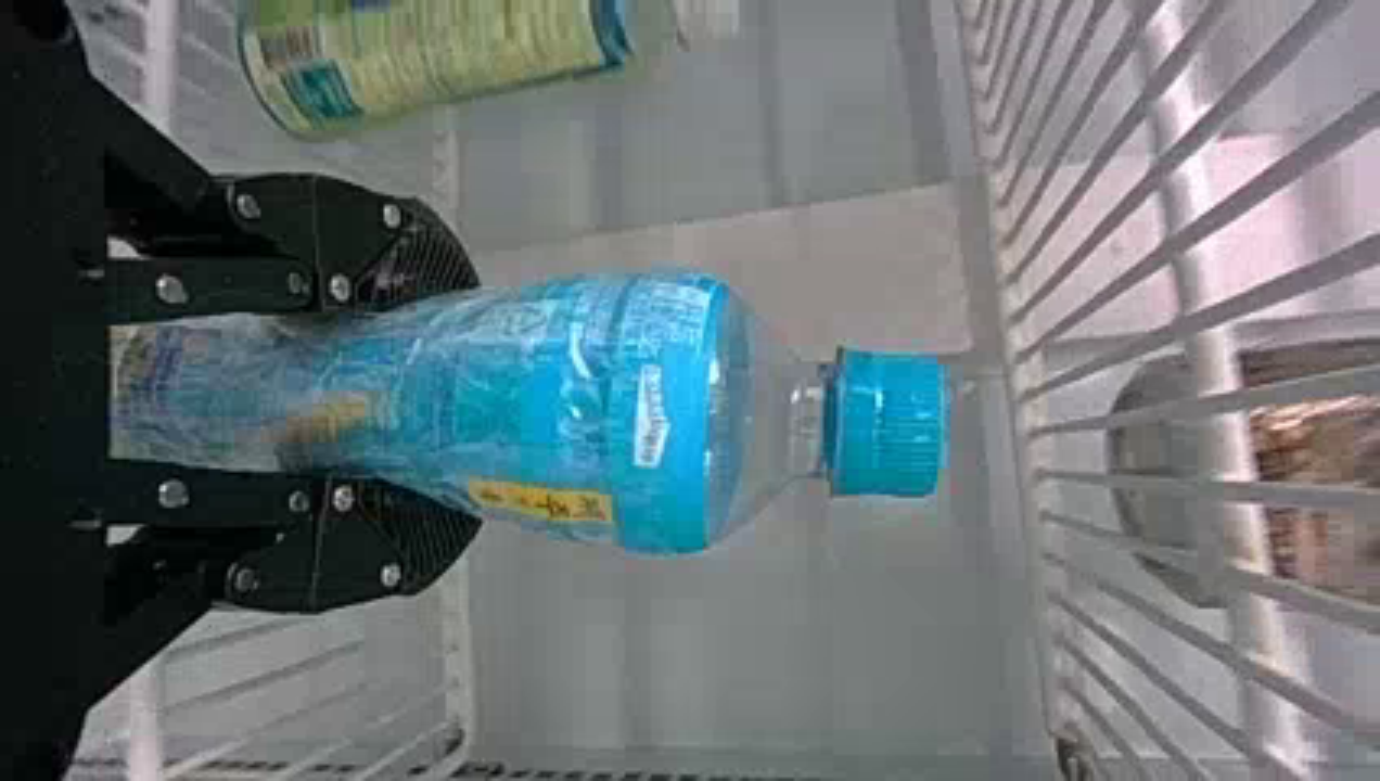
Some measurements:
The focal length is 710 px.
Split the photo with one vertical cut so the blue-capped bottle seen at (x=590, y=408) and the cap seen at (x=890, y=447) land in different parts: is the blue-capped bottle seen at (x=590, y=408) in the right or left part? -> left
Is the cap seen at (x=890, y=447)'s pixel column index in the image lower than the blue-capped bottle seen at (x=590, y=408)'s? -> no
